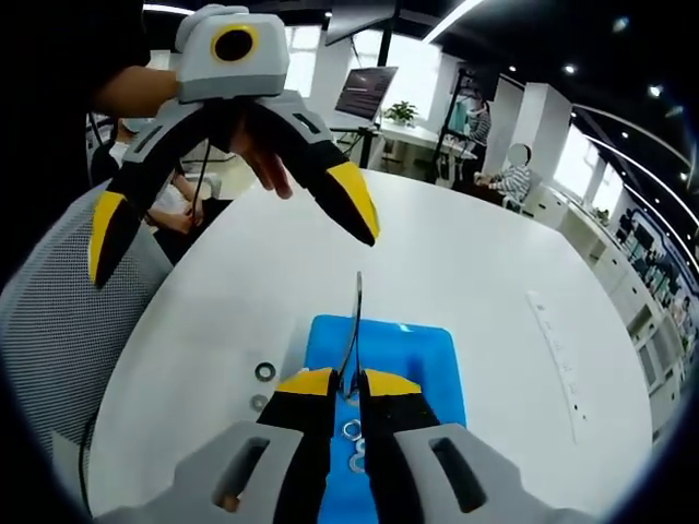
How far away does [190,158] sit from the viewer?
2655 mm

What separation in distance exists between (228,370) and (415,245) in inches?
13.12

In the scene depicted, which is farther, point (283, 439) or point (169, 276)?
point (169, 276)

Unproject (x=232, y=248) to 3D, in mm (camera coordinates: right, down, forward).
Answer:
(-173, -26, 302)

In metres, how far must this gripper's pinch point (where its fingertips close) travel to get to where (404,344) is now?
0.090

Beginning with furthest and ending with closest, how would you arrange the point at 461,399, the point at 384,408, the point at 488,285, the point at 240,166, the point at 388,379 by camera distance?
the point at 240,166
the point at 488,285
the point at 461,399
the point at 388,379
the point at 384,408

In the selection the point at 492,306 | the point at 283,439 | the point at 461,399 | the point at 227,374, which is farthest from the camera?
the point at 492,306

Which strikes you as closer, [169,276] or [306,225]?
[169,276]

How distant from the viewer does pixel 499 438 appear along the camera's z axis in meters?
0.151

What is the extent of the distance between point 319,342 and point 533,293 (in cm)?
41.2

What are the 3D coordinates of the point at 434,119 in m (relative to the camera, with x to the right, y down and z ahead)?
(1.441, -2.557, 3.228)

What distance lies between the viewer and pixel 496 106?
107.60 inches

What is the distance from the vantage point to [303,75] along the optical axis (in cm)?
291.7

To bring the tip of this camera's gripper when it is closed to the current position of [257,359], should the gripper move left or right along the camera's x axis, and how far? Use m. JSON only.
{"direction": "left", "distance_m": 0.093}

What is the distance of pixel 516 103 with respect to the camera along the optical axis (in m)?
2.556

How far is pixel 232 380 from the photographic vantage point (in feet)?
0.561

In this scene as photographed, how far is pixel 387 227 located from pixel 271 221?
20.5 centimetres

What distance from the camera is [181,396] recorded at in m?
0.142

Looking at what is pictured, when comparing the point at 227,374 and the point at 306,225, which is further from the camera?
the point at 306,225

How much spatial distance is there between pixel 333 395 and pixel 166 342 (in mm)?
211

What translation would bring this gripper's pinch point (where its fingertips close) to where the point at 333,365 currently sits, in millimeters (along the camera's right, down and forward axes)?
(-20, 31, 76)

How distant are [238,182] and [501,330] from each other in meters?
2.535

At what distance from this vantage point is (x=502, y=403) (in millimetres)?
183

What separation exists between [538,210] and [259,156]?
395.0 cm

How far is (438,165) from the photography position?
1988mm

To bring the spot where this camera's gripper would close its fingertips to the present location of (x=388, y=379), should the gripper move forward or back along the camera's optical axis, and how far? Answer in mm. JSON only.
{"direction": "back", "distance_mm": 30}

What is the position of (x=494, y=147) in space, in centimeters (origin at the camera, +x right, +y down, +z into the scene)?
(259.9, -215.9, 319.1)
